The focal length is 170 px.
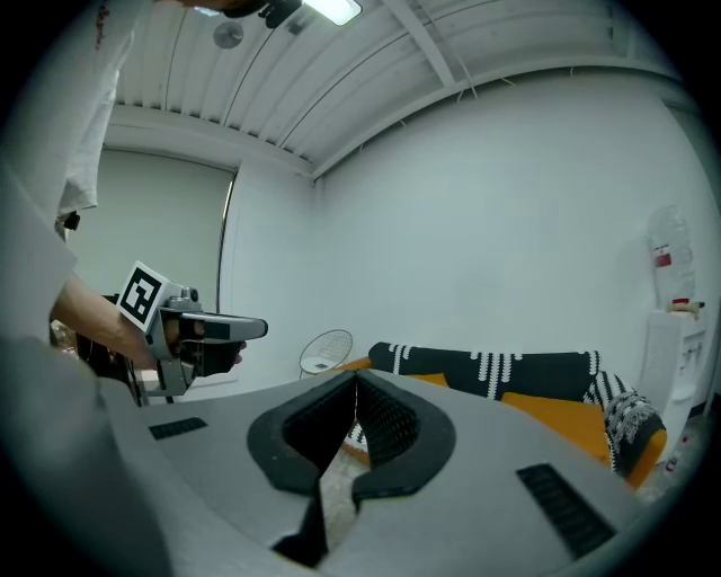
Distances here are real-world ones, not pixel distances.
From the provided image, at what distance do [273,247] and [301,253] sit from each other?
1.133ft

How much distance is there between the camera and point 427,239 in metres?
1.18

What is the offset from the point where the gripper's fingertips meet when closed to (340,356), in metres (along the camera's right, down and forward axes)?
(-0.172, 0.614, 1.469)

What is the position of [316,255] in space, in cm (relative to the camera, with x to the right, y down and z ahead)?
(-53.8, -40.5, 205.9)

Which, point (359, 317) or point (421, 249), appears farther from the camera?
point (359, 317)

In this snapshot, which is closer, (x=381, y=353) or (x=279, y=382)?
(x=381, y=353)

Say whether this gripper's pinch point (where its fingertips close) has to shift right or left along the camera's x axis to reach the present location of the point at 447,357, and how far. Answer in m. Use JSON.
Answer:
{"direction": "right", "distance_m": 0.582}

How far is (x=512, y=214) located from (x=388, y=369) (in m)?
1.36

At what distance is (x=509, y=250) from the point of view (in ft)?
2.68

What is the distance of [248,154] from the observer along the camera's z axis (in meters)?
1.48

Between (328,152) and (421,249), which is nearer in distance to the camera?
(421,249)

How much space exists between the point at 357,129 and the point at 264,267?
1.82 metres

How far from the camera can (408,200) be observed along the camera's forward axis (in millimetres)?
1293

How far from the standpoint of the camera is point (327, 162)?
5.963 feet

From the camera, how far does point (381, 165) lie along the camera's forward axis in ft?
4.89

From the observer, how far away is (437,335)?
43.03 inches

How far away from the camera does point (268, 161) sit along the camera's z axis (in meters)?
1.67

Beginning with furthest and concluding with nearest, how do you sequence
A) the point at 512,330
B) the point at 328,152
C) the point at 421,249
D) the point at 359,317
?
the point at 328,152 > the point at 359,317 > the point at 421,249 > the point at 512,330

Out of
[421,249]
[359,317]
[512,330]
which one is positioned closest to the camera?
[512,330]

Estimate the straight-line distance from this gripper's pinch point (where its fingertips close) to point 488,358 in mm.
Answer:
1114

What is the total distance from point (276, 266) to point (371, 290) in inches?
41.29

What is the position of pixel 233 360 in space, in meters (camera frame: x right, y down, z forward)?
(-0.178, 0.103, 0.199)

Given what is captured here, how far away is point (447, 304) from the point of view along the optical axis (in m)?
1.07

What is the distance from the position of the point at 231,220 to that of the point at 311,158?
4.478 feet

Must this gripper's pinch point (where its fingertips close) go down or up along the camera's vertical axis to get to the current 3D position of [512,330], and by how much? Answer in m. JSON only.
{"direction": "down", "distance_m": 0.200}

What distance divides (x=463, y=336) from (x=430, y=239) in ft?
2.32

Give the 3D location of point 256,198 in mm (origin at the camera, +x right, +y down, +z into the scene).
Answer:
(-1131, -978, 1582)
